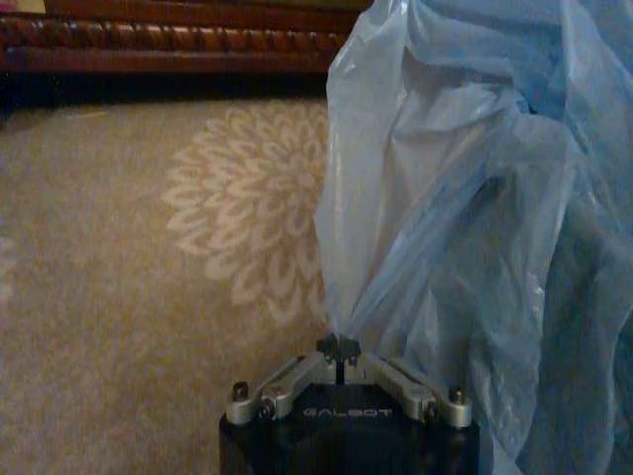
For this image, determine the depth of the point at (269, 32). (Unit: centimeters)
56.4 centimeters.
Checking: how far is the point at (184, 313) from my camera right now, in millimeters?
376 millimeters.
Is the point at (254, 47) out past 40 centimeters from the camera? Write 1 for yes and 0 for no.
1
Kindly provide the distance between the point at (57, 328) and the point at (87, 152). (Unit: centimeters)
26.1 centimeters.
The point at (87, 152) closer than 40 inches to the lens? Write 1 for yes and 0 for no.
1
